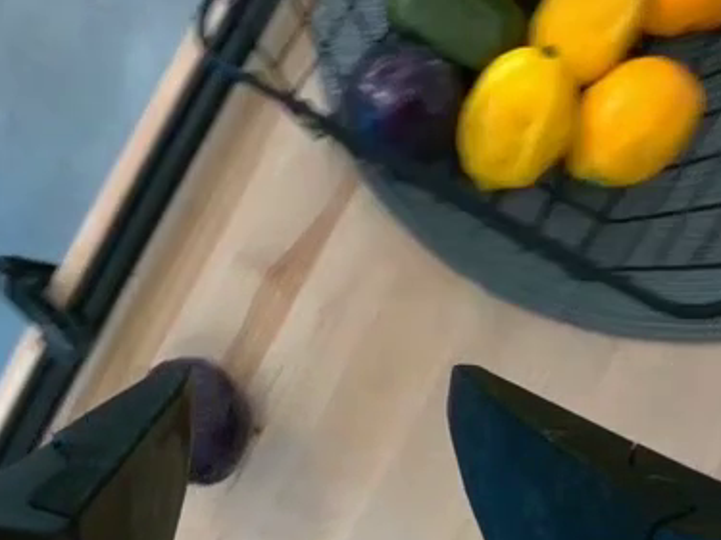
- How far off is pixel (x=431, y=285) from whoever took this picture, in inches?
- 14 inches
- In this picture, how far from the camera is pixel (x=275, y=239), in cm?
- 36 centimeters
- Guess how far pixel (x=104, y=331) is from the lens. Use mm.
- 358 millimeters
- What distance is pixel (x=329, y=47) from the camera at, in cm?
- 37 centimeters
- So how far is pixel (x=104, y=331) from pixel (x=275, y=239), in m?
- 0.12 meters
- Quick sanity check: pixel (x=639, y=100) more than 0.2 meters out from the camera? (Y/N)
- Y
